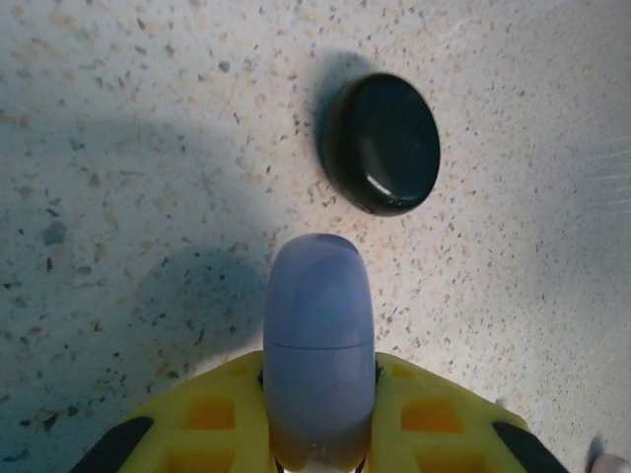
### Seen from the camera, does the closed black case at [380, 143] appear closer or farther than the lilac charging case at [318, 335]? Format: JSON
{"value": "farther"}

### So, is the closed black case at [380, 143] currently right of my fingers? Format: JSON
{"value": true}

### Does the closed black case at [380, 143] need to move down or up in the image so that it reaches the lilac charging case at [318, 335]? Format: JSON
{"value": "down"}

